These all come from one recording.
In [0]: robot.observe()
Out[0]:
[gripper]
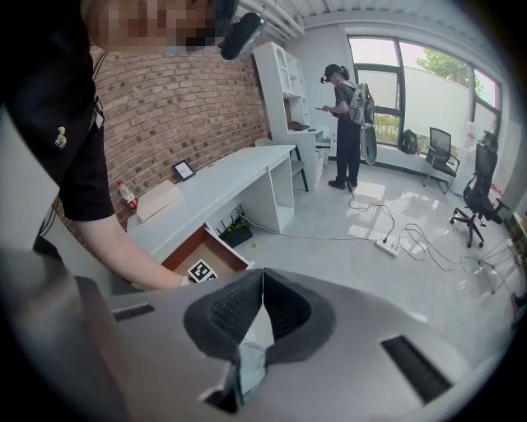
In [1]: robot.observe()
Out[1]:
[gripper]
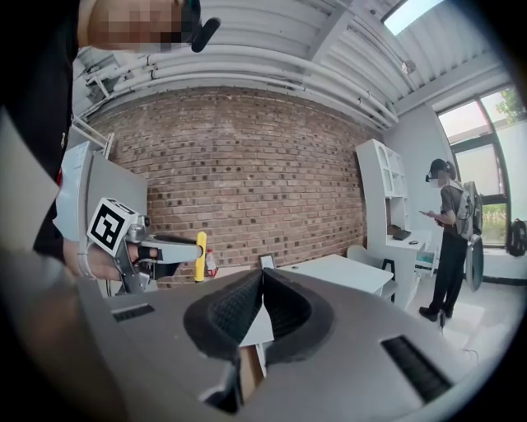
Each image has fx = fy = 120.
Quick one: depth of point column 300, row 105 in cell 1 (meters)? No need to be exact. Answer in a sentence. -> The depth at point column 300, row 105 in cell 1 is 1.3 metres.
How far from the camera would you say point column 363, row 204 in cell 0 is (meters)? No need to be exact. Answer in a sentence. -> Measured from the camera, point column 363, row 204 in cell 0 is 1.3 metres away.
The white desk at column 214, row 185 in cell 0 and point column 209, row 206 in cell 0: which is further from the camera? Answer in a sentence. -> Seen from the camera, of the white desk at column 214, row 185 in cell 0 and point column 209, row 206 in cell 0 the further one is the white desk at column 214, row 185 in cell 0.
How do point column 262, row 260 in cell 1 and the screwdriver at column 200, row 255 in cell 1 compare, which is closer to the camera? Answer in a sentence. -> Between point column 262, row 260 in cell 1 and the screwdriver at column 200, row 255 in cell 1, the lens is nearest to the screwdriver at column 200, row 255 in cell 1.
